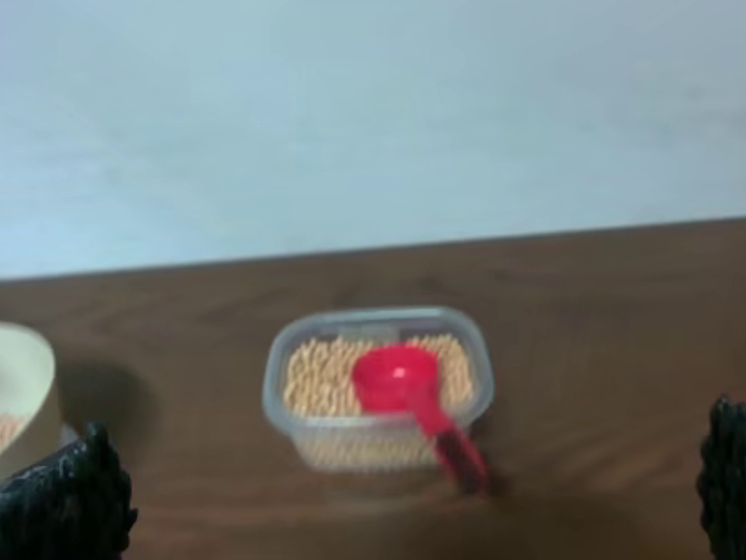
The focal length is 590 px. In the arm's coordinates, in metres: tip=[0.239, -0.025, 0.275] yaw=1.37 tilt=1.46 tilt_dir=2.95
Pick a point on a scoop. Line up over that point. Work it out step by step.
Scoop: at (394, 369)
Where the gripper would land: below the picture
Offset right in the picture ≈ -0.013 m
Offset up in the picture ≈ 0.272 m
Picture right, in the arm's axes = (cos(yaw), sin(yaw)) = (cos(1.37), sin(1.37)) = (0.199, 0.980)
Picture up, in the arm's axes = (-sin(yaw), cos(yaw)) = (-0.980, 0.199)
Move = offset right * picture right + offset up * picture up = -0.013 * (0.199, 0.980) + 0.272 * (-0.980, 0.199) = (-0.269, 0.041) m
Goal = tip + move = (0.239, -0.025) + (-0.269, 0.041) = (-0.030, 0.016) m
Distance to move = sqrt((-0.269)^2 + 0.041^2) = 0.272 m
Lined up already (within 0.02 m)? 0.272 >= 0.02, so no
